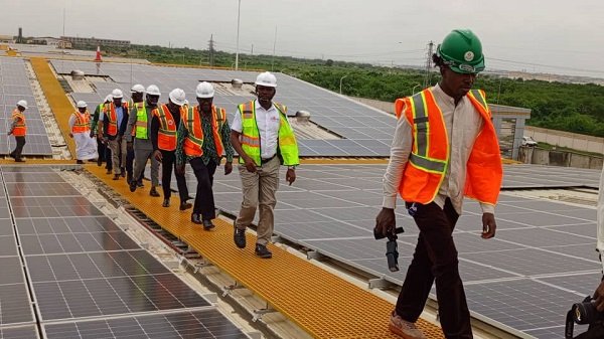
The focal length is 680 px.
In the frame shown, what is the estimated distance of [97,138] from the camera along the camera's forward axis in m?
14.4

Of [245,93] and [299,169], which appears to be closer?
[299,169]

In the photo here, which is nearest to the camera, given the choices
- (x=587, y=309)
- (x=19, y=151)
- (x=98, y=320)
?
(x=587, y=309)

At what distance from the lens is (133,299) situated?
18.8 feet

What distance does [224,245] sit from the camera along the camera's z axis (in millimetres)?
7590

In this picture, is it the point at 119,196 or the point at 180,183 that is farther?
the point at 119,196

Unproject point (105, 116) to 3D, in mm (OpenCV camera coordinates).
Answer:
(-3992, -1082, 13703)

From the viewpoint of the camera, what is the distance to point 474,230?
342 inches

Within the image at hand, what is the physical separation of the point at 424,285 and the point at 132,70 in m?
25.6

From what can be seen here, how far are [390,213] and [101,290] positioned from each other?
289 cm

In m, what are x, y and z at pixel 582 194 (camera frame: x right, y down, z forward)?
(5.74, 0.52, 13.84)

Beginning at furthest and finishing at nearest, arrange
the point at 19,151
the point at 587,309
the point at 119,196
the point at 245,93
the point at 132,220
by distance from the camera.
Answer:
the point at 245,93 > the point at 19,151 > the point at 119,196 > the point at 132,220 > the point at 587,309

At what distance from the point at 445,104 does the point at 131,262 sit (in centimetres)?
399

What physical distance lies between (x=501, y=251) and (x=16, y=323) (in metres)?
4.96

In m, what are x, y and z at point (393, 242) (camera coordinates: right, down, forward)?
(0.61, 0.49, 4.51)

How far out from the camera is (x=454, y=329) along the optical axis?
163 inches

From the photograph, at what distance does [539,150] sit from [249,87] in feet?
51.8

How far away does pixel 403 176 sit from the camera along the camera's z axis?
4.46 m

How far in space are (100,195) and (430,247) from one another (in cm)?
835

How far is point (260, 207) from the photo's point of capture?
727 centimetres

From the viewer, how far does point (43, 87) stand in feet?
77.5

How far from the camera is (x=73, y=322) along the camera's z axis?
5.09 m
